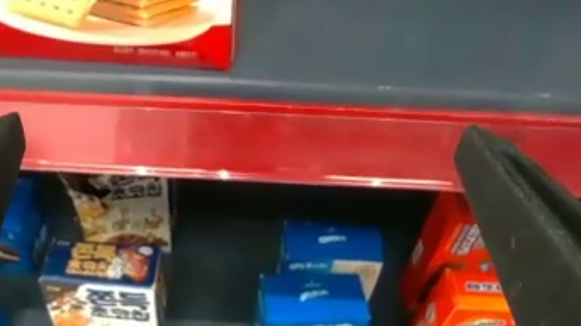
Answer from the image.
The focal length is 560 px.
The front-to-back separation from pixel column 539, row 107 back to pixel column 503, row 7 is 60 millimetres.
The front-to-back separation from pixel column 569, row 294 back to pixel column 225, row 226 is 600 millimetres.
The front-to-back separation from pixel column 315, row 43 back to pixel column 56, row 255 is 169 millimetres.
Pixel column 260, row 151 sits 274 millimetres from the camera.
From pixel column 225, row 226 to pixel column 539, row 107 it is 464 millimetres.
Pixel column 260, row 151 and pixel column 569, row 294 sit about 191 millimetres from each other.
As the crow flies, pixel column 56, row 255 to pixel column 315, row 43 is 312 millimetres.
